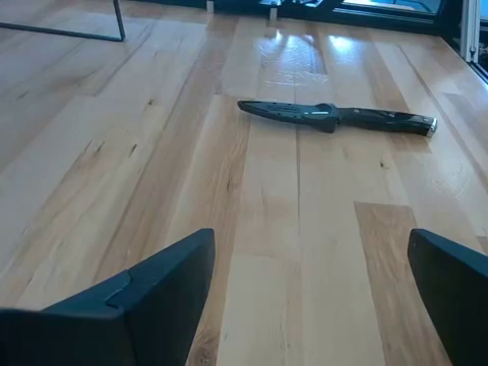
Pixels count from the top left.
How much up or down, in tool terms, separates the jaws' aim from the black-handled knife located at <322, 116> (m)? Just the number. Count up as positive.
+0.011

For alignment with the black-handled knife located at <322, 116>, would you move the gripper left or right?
right

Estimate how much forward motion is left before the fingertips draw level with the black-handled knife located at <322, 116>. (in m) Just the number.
0.225

